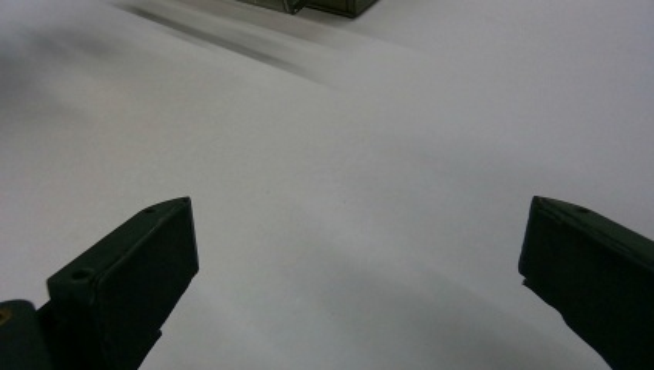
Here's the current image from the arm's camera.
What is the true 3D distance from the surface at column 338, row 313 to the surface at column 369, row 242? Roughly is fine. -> 3 centimetres
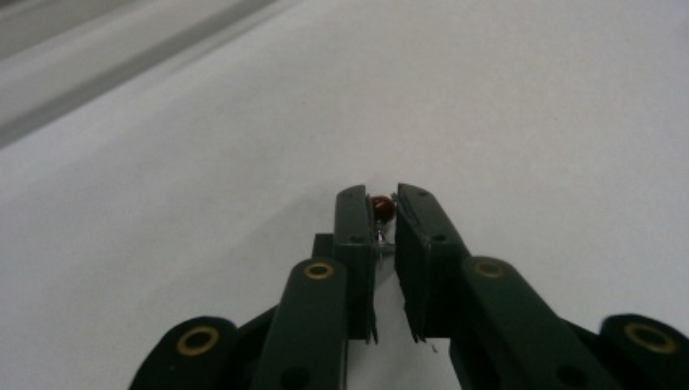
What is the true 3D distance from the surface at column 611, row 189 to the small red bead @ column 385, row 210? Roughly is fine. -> 10 centimetres
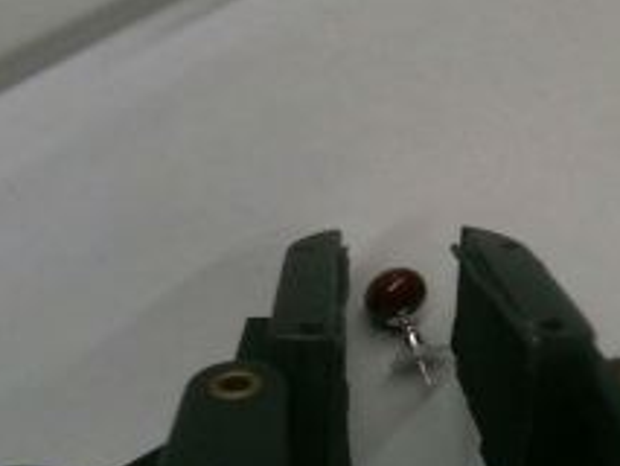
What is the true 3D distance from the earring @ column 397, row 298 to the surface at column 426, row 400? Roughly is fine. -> 2 centimetres
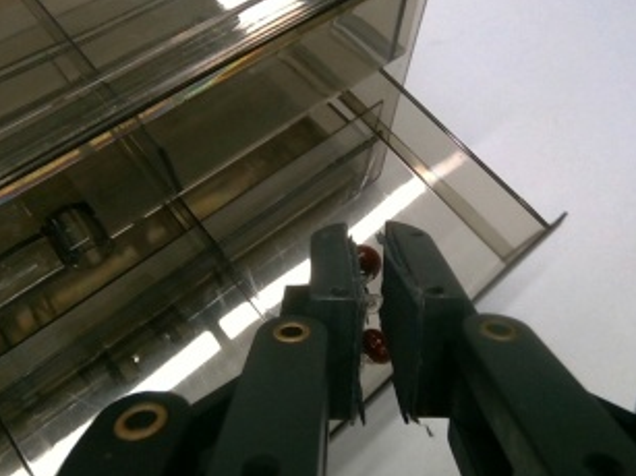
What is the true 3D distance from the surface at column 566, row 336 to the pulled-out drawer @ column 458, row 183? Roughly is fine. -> 7 centimetres
